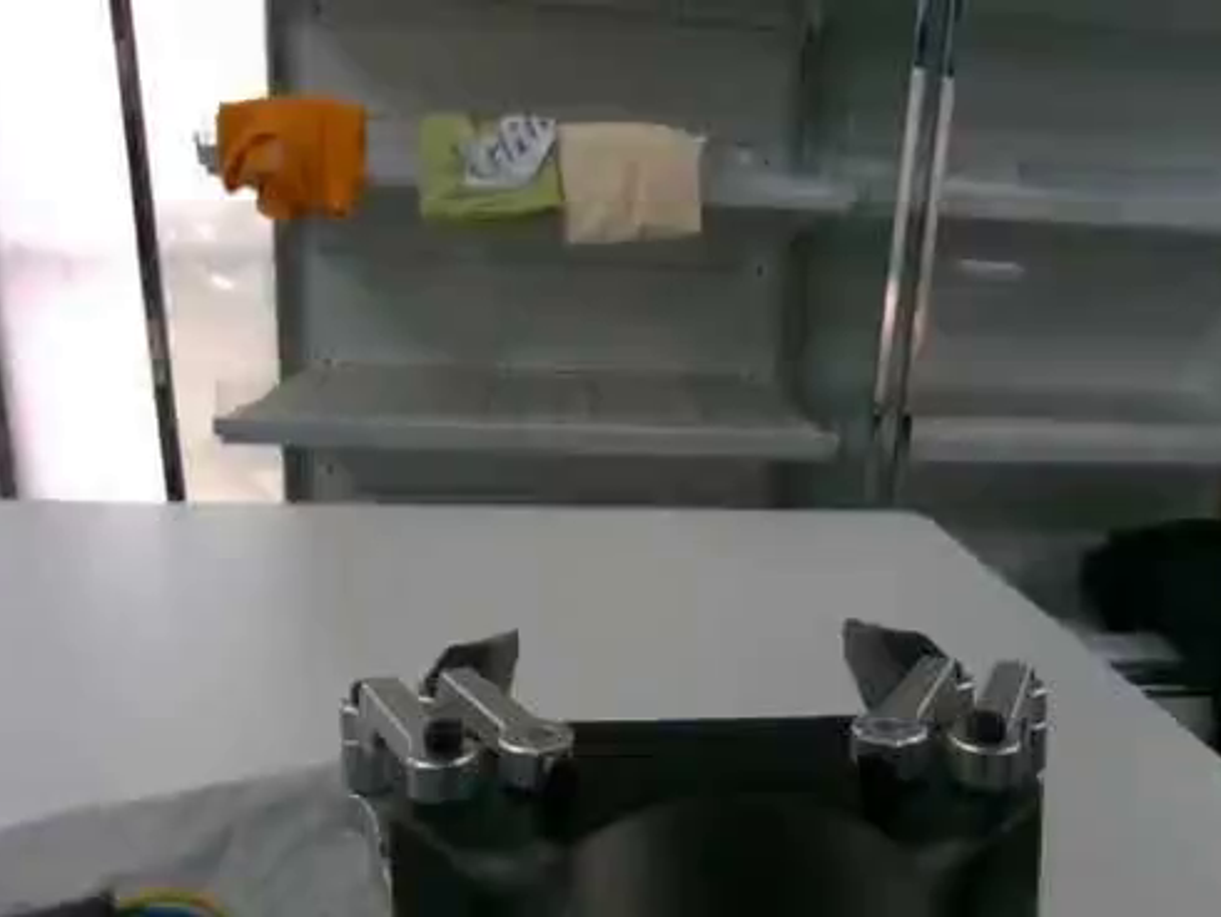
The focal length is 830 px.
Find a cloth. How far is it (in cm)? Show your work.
Position in the image: (290, 138)
Opposite edges: (220, 158), (365, 158)
Span in pixels = 365 - 220 = 145 px
True span: about 18.5 cm
Depth = focal length * true span / span in pixels = 830 * 18.5 / 145 = 105.9 cm
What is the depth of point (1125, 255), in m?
1.595
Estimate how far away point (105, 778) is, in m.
0.330
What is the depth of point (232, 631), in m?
0.452
